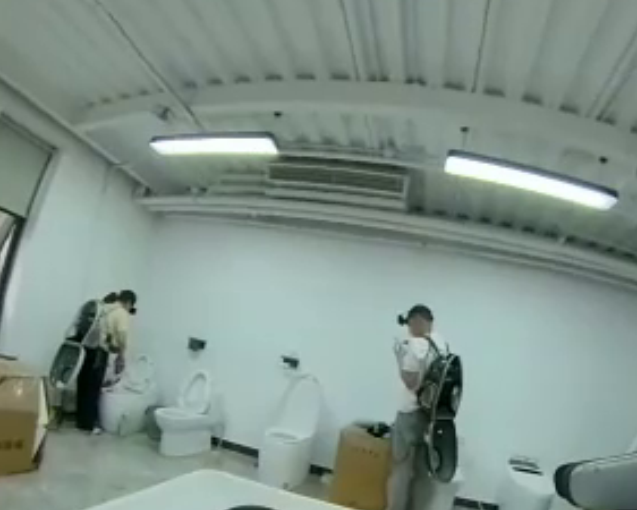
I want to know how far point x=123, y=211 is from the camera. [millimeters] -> 4039 mm
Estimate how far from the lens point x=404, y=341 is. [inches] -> 92.3 in
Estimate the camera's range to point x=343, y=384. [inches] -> 126.3 in
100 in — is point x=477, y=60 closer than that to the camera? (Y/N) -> Y
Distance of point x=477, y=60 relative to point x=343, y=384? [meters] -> 2.876 m
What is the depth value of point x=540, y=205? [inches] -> 112.2 in
